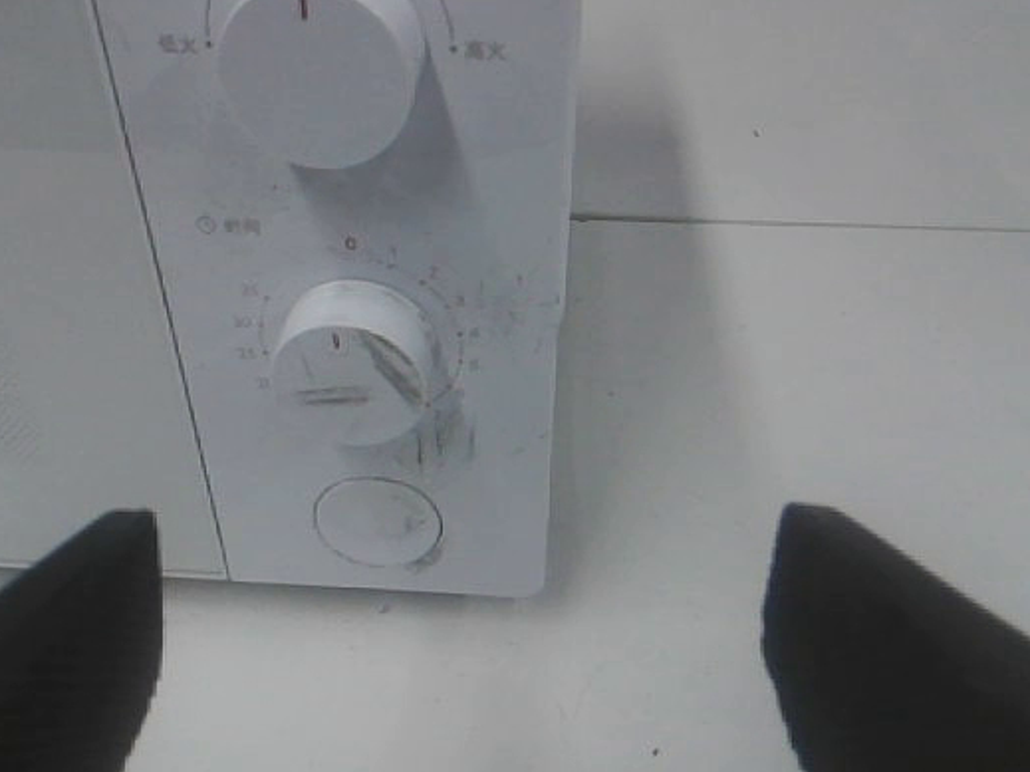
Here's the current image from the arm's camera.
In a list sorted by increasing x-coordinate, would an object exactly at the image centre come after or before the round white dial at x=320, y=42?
after
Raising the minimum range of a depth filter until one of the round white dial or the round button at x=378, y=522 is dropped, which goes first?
the round white dial
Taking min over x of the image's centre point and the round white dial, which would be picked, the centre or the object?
the object
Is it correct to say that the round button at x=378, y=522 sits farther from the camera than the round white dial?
yes
